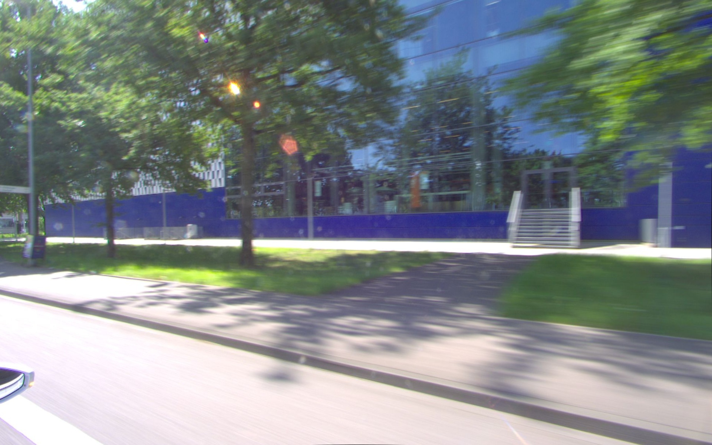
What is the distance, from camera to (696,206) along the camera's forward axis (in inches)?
695

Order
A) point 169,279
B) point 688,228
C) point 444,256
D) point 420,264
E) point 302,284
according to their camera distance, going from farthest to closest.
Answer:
point 688,228
point 444,256
point 420,264
point 169,279
point 302,284

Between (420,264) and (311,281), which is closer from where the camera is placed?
(311,281)

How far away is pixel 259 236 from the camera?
3290cm

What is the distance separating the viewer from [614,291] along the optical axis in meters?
6.22

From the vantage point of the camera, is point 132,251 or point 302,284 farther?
point 132,251

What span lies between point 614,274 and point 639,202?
42.8ft

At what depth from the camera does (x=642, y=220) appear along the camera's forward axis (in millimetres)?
18723

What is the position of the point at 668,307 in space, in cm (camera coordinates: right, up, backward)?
(483, -117, -564)

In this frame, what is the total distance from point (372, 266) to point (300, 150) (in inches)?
246

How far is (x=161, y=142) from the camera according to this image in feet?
61.3

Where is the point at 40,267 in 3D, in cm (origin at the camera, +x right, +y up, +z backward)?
(-1207, -139, -1393)

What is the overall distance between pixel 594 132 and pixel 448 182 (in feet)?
85.4

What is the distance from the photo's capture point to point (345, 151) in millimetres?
15321

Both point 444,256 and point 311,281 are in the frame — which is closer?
point 311,281

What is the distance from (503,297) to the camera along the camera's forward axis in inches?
259

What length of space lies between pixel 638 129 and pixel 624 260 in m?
4.40

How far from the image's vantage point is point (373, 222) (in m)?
26.8

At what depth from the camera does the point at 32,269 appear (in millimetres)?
13544

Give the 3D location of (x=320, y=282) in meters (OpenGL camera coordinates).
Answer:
(-0.76, -1.08, -7.70)

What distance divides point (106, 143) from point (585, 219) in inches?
947

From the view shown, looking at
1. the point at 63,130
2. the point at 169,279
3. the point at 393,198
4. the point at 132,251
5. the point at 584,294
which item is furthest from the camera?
the point at 393,198

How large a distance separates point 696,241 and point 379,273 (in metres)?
17.8
